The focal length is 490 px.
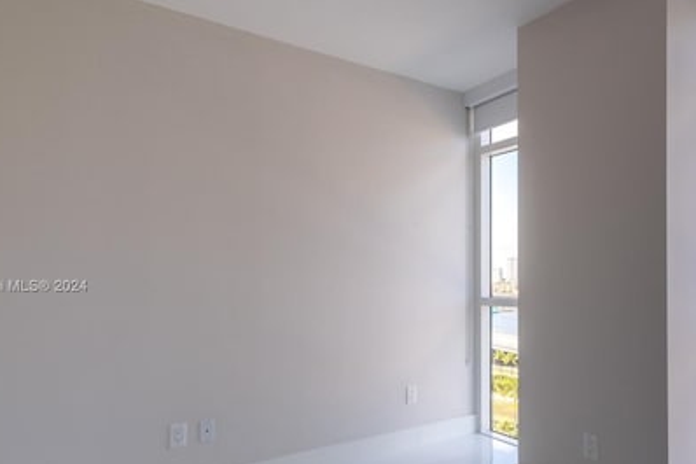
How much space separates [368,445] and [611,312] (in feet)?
6.02

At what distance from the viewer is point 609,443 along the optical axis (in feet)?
6.96

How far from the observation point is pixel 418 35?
9.91 ft

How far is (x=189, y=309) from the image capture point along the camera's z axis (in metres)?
2.80

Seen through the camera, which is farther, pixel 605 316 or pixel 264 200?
pixel 264 200

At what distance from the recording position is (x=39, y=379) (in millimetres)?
2459

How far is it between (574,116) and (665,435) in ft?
5.26

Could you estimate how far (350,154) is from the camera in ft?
11.0

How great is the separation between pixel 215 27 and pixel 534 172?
1949 millimetres

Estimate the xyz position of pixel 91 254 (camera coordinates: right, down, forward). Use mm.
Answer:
(-1218, 133, 2625)

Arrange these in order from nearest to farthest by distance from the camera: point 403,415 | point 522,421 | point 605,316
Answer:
point 605,316
point 522,421
point 403,415

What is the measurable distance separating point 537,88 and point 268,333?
2101 mm

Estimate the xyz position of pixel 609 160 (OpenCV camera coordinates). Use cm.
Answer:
(127, -35, 226)

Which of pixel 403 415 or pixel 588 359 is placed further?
pixel 403 415

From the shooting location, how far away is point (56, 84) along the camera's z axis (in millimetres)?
2646

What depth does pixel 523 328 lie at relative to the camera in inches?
106

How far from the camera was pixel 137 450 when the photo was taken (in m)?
2.60

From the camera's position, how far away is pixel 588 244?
232 cm

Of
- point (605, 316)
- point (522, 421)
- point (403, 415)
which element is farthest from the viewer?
point (403, 415)

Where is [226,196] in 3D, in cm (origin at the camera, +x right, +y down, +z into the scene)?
(-66, -18, 296)

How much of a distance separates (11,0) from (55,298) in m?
1.35

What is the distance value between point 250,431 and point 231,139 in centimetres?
168

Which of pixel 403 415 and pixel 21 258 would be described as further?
pixel 403 415
